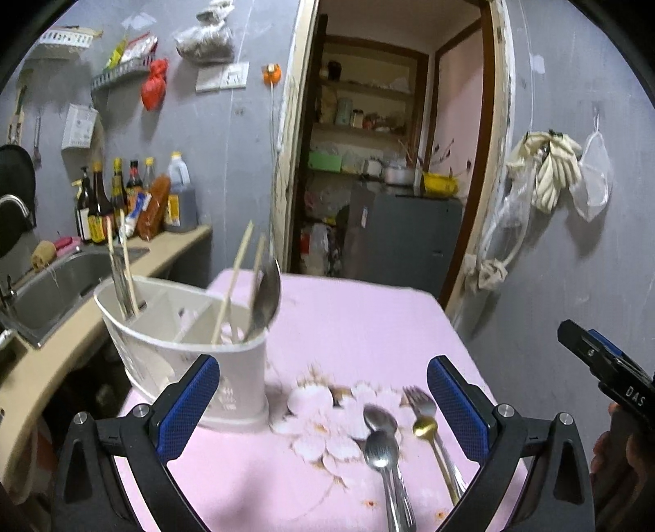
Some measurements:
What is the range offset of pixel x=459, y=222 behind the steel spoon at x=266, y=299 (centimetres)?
97.3
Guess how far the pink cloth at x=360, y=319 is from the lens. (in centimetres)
42.2
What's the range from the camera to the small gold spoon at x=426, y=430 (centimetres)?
23.1
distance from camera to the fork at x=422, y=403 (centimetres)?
27.7
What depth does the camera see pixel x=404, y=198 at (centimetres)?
108.2
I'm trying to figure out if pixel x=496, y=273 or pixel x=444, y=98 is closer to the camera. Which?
pixel x=496, y=273
